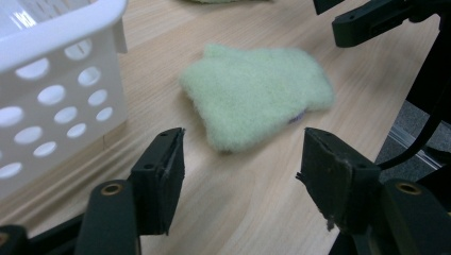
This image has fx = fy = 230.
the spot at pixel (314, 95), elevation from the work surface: 2.0cm.
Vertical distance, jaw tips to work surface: 3.6cm.
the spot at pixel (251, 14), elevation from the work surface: 0.0cm.
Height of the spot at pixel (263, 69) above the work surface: 1.8cm.
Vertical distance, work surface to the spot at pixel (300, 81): 2.1cm.
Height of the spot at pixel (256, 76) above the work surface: 2.0cm.
